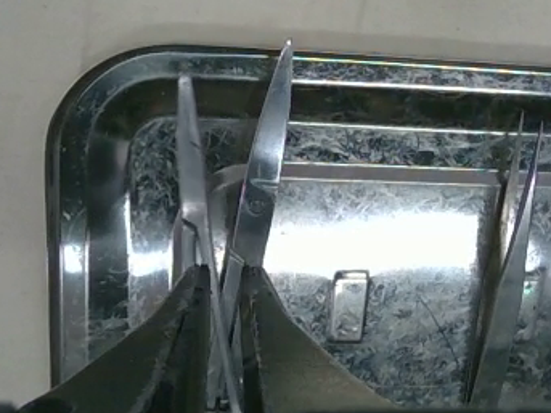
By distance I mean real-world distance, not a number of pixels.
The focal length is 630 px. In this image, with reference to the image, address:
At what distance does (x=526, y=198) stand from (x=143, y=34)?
0.426 feet

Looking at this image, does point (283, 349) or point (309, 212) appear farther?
point (309, 212)

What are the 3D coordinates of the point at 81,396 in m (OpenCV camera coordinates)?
(-0.025, 0.024, 0.081)

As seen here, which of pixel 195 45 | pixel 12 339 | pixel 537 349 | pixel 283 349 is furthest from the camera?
pixel 537 349

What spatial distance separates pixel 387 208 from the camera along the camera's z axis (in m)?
0.20

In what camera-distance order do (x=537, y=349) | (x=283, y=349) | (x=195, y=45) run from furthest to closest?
1. (x=537, y=349)
2. (x=195, y=45)
3. (x=283, y=349)

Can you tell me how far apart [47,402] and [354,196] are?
0.433 ft

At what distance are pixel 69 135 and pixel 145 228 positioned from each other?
1.42 inches

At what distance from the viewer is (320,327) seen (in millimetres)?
104

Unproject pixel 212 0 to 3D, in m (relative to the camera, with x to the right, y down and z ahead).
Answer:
(-0.018, -0.058, 0.173)

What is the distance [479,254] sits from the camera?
0.679 feet

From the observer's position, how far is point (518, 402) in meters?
0.23

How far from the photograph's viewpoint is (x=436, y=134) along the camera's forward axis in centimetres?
19.3

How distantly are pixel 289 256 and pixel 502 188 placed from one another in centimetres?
7.1

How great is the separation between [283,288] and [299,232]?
0.02 metres

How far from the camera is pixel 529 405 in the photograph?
22.8 centimetres

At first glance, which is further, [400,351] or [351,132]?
[400,351]

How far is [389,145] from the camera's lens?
0.19m

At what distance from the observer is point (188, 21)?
17.4cm

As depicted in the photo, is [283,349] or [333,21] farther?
[333,21]

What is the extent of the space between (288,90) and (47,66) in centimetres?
6.9

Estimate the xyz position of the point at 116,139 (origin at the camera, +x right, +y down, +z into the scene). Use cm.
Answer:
(-4.6, -2.0, 18.0)

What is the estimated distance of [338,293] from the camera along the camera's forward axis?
8.07 inches
